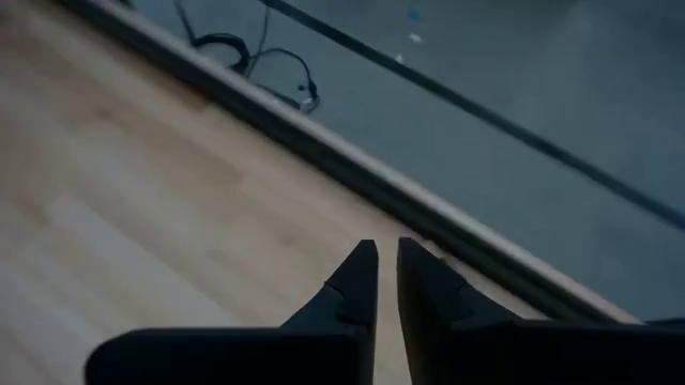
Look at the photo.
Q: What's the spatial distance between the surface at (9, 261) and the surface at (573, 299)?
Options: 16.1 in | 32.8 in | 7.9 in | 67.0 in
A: 16.1 in
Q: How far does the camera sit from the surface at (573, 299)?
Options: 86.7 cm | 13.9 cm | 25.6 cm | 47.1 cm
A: 25.6 cm
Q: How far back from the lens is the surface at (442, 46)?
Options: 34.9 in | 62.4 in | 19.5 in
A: 62.4 in
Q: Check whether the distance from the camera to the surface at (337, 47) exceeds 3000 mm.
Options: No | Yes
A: No
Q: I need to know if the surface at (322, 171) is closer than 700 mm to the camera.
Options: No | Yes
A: Yes
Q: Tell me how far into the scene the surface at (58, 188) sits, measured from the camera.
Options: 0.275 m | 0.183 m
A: 0.275 m
